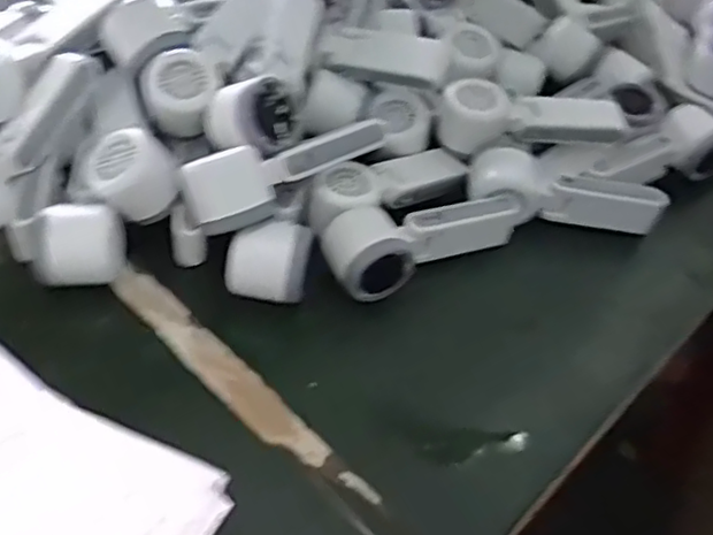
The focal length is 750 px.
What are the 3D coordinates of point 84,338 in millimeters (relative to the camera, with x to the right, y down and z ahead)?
(-196, 51, 540)

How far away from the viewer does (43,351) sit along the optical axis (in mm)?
530

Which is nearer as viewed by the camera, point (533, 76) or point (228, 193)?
point (228, 193)

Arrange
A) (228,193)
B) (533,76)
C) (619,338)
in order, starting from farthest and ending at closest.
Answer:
1. (533,76)
2. (619,338)
3. (228,193)

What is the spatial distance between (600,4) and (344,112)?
41.3 cm

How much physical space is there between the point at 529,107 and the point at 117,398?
0.437 metres

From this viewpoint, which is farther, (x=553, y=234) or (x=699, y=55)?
(x=699, y=55)

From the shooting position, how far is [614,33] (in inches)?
34.86

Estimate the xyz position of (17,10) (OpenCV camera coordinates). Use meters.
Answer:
(-0.321, -0.243, 0.700)

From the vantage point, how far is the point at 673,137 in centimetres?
72.8

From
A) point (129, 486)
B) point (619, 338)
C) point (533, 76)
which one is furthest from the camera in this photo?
point (533, 76)

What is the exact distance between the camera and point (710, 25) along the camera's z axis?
835 mm

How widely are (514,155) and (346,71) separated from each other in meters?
0.164

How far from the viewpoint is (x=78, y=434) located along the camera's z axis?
1.438 feet

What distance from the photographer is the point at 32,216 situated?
53.4 centimetres

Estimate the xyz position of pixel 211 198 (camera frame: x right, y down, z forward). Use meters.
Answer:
(-0.107, -0.051, 0.549)

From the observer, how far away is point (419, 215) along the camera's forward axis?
2.012 ft

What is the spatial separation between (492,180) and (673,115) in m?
0.213

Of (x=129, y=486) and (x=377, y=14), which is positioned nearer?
(x=129, y=486)

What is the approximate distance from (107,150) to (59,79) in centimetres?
7.6

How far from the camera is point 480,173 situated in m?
0.657

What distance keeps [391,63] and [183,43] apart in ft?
0.600

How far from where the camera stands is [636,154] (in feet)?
2.399
